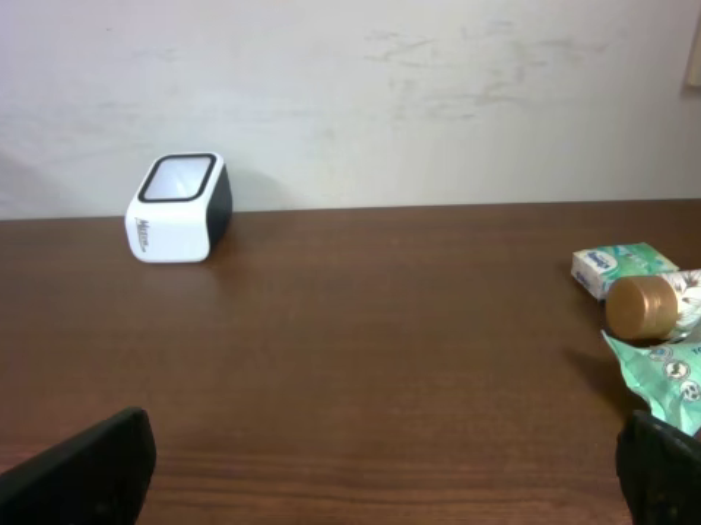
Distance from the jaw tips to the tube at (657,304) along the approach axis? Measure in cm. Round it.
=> Approx. 22cm
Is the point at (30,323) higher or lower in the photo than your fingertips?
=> Higher
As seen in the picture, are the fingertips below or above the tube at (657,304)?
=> Below
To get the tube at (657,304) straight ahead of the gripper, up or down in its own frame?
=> Down
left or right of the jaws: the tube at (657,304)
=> Right
